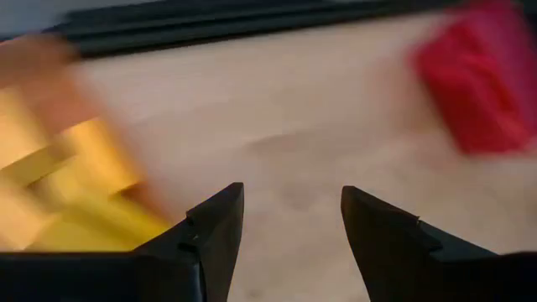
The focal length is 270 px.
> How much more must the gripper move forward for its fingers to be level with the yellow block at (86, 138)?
Roughly 9.5 cm
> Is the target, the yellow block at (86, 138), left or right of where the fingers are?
Left
